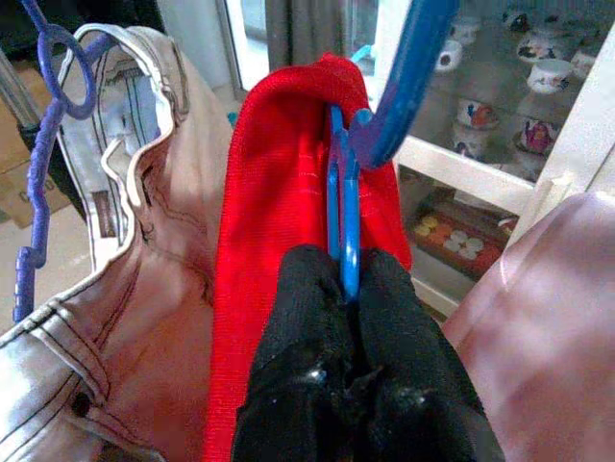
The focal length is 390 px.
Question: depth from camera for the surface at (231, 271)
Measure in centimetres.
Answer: 12.1cm

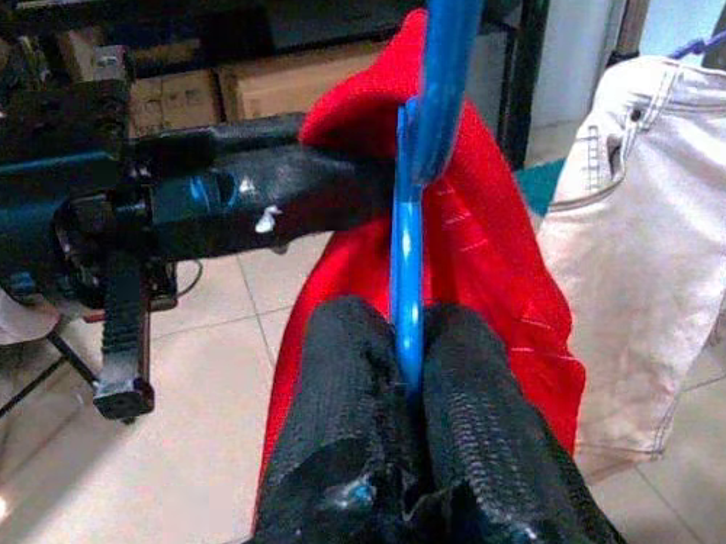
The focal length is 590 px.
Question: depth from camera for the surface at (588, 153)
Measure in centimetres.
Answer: 45.4cm

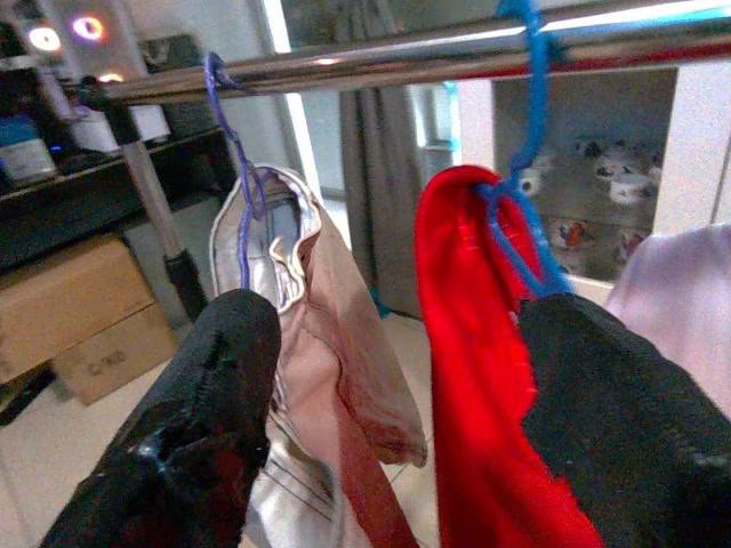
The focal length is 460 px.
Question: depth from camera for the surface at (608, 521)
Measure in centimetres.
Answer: 7.0cm

